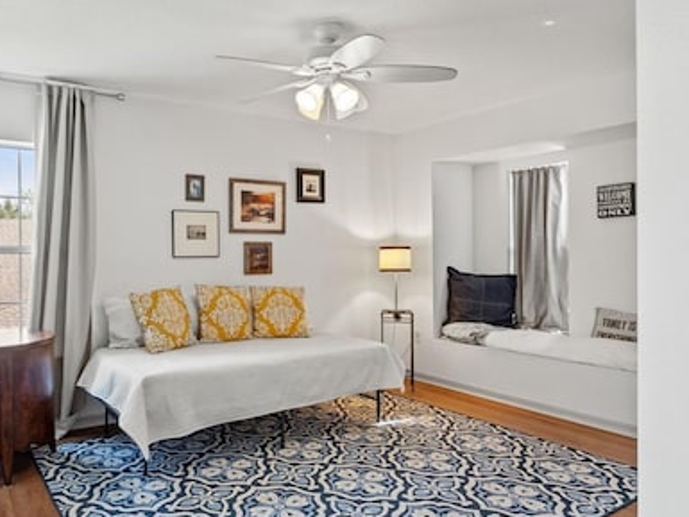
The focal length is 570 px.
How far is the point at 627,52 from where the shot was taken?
3799 mm

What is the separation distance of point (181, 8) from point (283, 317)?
2.53 m

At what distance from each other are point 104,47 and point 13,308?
1952mm

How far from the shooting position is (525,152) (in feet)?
17.5

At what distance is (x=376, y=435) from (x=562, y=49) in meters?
2.73

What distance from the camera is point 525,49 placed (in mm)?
3679

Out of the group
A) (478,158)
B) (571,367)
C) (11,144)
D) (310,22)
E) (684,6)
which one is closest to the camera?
(684,6)

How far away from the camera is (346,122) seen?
5.39m

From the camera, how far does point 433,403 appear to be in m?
4.90

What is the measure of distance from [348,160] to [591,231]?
7.24ft

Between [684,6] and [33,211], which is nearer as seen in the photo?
[684,6]

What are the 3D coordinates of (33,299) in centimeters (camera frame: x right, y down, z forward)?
(-215, 29, 366)

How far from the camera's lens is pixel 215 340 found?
168 inches

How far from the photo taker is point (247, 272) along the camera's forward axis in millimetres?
4895

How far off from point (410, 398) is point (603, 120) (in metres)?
2.62

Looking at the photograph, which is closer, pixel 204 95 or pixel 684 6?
pixel 684 6

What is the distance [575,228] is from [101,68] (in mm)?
4044

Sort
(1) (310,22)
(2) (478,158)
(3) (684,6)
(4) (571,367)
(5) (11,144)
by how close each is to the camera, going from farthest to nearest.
1. (2) (478,158)
2. (4) (571,367)
3. (5) (11,144)
4. (1) (310,22)
5. (3) (684,6)

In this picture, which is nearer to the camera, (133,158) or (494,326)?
(133,158)

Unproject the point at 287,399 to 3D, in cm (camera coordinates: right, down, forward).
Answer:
(-38, 91, 365)

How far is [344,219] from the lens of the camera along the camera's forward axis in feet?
18.4

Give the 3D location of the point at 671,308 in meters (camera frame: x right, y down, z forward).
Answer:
(0.35, 0.05, 0.68)

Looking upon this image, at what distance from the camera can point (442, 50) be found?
11.9 feet
